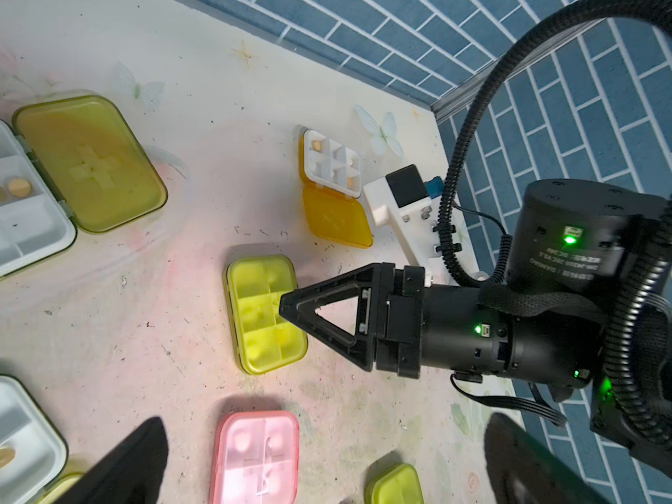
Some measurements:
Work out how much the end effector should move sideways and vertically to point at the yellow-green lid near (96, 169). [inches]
left: 7.1 in, up: 0.6 in
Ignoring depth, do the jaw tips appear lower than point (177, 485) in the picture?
no
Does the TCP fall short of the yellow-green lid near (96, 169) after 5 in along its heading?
yes
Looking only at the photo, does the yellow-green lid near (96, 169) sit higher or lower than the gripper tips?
higher
